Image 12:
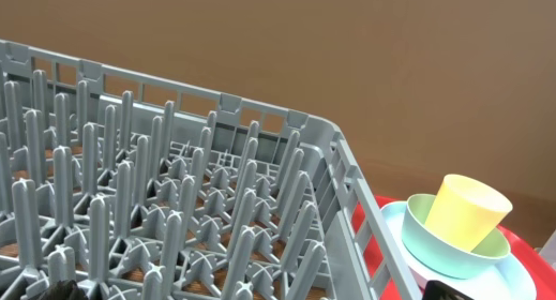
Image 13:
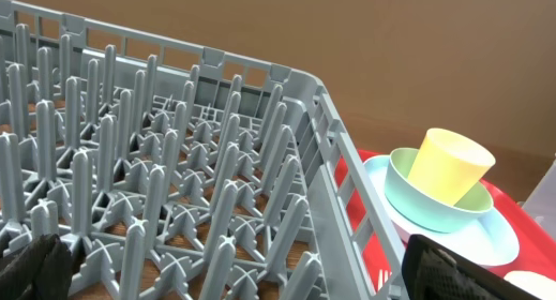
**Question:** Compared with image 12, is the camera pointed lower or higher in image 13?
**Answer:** Lower

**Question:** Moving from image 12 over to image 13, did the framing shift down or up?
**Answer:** Down

